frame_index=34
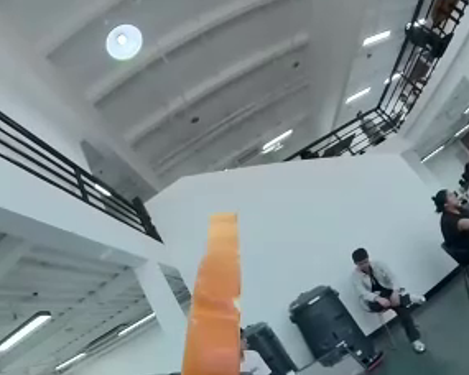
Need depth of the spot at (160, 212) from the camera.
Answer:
386 cm
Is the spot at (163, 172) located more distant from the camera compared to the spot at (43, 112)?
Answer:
yes
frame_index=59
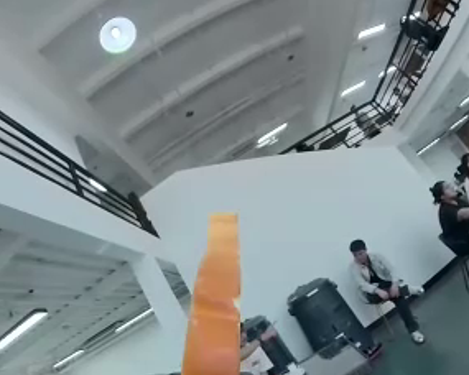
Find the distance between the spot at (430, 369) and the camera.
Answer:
139 cm
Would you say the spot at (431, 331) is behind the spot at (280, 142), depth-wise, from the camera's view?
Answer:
no
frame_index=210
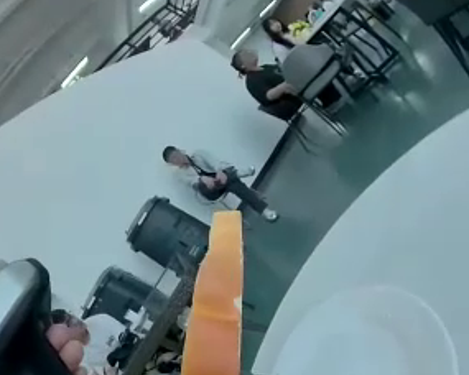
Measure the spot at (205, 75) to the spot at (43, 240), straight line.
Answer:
299 cm
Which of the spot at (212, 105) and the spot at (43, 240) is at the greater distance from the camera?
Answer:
the spot at (212, 105)
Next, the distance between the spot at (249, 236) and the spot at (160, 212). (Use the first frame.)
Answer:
149 cm
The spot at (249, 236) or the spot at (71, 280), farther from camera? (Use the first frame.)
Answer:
the spot at (249, 236)
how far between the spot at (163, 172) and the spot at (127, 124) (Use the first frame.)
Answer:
196 cm
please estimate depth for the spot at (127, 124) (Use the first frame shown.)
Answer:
572 cm
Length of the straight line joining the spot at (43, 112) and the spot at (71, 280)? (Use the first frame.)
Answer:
237 cm
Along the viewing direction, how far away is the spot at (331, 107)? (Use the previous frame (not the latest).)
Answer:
810 cm
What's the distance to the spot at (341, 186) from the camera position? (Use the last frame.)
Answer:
173 cm
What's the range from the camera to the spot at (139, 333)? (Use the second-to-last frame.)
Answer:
501 cm
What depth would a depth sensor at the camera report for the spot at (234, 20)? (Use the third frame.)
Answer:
729 cm
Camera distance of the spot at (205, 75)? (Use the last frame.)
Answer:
352 cm
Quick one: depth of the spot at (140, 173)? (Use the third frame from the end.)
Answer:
537 cm
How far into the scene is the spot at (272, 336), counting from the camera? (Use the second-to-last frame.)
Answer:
228 cm
